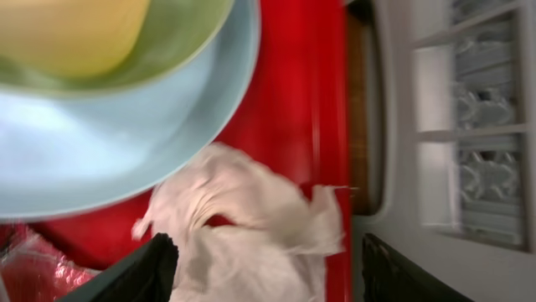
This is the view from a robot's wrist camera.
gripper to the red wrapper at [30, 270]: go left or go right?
Left
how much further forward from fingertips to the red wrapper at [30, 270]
0.7 cm
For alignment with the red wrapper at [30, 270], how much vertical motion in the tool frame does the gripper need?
2.0 cm down
